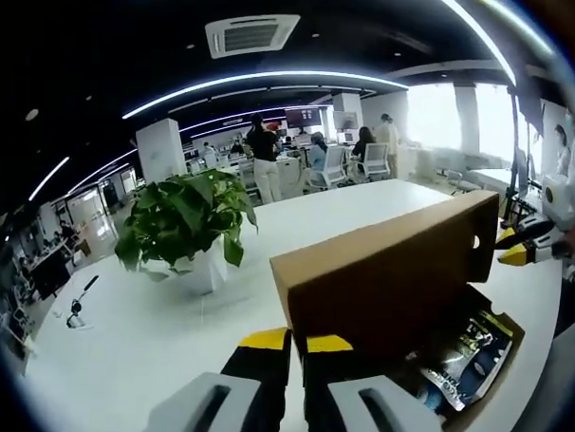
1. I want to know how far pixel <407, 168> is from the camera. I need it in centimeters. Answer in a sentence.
The estimated depth of pixel <407, 168> from the camera is 364.9 centimeters.
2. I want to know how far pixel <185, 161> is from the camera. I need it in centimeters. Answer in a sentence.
The estimated depth of pixel <185, 161> from the camera is 520.0 centimeters.
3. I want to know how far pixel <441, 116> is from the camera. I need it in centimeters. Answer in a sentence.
The estimated depth of pixel <441, 116> from the camera is 321.0 centimeters.
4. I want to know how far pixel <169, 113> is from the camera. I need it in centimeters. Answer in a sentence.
The estimated depth of pixel <169, 113> from the camera is 418.2 centimeters.
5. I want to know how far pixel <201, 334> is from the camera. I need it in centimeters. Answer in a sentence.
The estimated depth of pixel <201, 334> from the camera is 33.0 centimeters.
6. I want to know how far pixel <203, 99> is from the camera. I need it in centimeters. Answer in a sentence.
The estimated depth of pixel <203, 99> from the camera is 408.0 centimeters.
